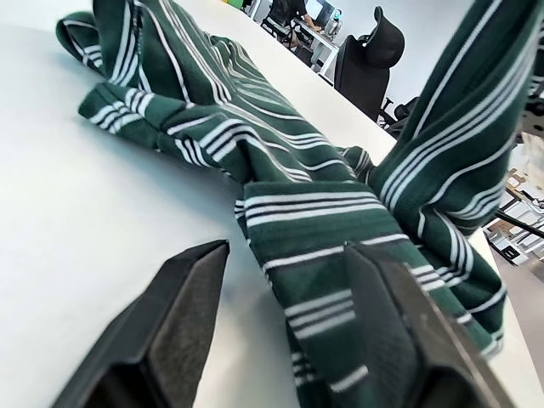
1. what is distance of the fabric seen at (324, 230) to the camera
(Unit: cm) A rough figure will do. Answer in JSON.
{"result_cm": 12}
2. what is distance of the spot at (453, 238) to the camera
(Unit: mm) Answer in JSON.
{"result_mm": 148}
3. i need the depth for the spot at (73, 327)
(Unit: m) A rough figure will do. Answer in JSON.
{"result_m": 0.08}
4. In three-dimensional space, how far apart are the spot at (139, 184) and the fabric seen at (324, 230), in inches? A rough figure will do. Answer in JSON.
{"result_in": 4}
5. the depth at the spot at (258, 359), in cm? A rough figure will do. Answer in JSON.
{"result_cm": 10}
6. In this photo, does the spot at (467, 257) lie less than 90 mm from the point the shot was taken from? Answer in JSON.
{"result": false}
